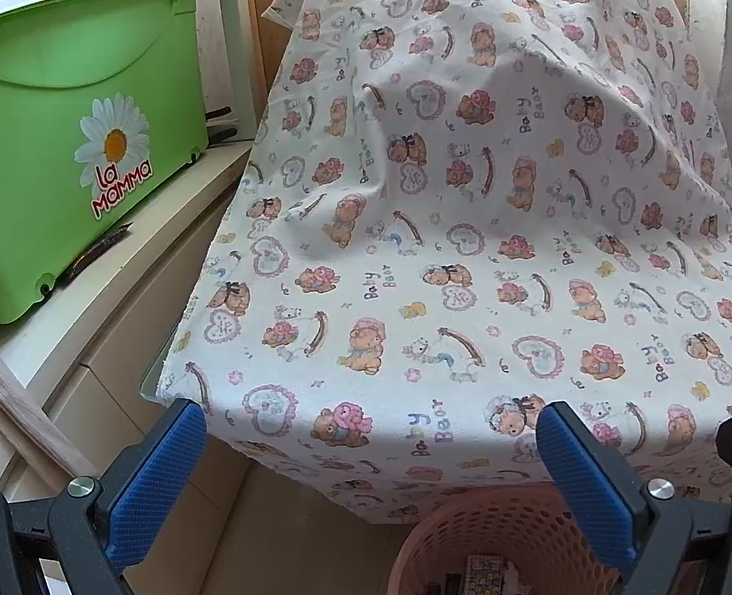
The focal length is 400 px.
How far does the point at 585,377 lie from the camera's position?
0.213m

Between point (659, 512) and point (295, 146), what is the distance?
1.327 feet

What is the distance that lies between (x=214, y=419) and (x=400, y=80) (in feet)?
0.993

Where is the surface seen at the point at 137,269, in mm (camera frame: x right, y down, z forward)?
(-216, -26, 329)

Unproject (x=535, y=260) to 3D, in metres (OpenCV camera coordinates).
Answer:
(0.141, -0.030, 0.306)

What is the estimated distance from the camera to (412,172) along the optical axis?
33.5 centimetres

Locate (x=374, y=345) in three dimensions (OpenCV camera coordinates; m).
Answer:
(0.006, 0.030, 0.249)

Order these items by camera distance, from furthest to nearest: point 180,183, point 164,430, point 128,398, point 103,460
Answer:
point 180,183
point 128,398
point 103,460
point 164,430

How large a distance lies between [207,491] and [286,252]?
0.377 metres

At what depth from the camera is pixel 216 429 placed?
0.225 m

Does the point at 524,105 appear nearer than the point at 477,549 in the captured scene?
Yes

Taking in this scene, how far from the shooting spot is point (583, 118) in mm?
279

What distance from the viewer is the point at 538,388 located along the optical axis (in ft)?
0.694

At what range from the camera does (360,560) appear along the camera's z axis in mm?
488

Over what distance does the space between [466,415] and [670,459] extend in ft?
0.486

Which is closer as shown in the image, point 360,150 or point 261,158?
point 360,150

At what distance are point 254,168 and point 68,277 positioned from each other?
227 millimetres

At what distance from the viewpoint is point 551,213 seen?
0.322 meters

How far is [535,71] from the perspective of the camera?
26.7 centimetres

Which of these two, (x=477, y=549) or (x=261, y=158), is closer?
(x=261, y=158)

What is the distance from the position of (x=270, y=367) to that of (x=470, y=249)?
189mm

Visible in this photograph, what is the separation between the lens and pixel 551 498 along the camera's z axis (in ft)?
1.139

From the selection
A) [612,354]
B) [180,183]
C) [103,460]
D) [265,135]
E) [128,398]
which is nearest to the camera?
[612,354]
